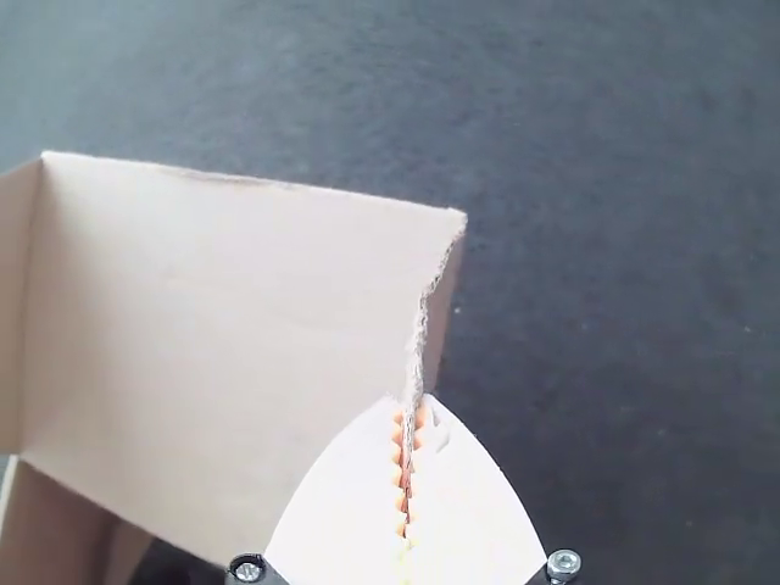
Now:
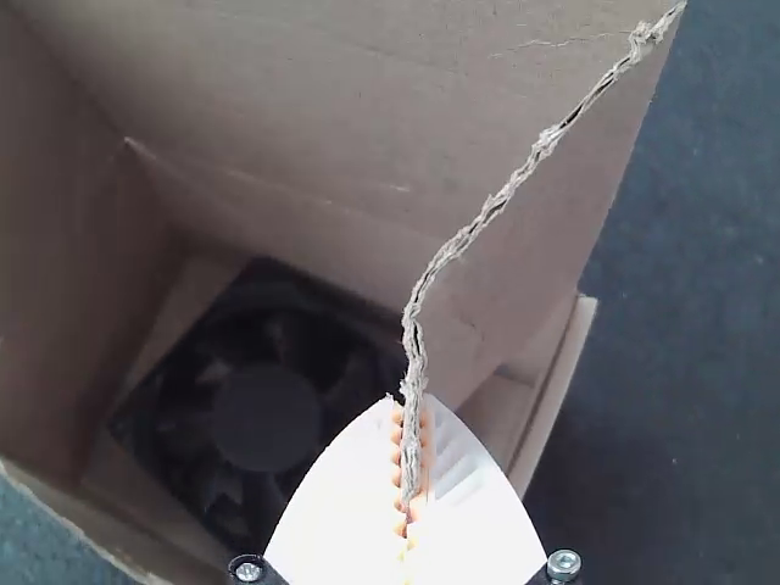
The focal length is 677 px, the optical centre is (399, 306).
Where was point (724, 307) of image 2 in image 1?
[621, 492]
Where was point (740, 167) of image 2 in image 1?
[638, 329]
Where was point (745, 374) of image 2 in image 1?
[647, 554]
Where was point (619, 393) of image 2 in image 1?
out of view
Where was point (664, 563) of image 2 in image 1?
out of view
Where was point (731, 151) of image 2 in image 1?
[628, 312]
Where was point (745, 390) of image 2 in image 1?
[648, 569]
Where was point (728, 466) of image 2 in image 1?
out of view
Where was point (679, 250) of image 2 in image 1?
[568, 443]
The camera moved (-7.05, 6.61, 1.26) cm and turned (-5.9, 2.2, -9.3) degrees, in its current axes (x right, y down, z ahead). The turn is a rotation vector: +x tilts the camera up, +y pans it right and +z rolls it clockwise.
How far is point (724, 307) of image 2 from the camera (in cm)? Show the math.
In image 1: (621, 492)
Lens distortion: too large to triangulate
Estimated depth ≈ 26.7 cm
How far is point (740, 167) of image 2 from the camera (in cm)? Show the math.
In image 1: (638, 329)
Lens distortion: too large to triangulate
Estimated depth ≈ 28.7 cm
